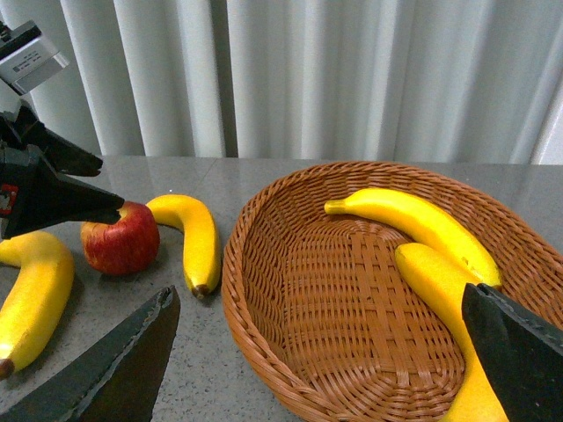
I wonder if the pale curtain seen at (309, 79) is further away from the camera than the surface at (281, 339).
Yes.
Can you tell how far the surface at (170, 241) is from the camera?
Close to 40.4 cm.
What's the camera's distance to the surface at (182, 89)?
The depth is 62.2 cm.
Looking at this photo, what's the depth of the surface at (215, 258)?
Looks like 33.1 cm.
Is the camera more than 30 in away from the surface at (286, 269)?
No.
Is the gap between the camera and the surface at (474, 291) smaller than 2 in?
No.
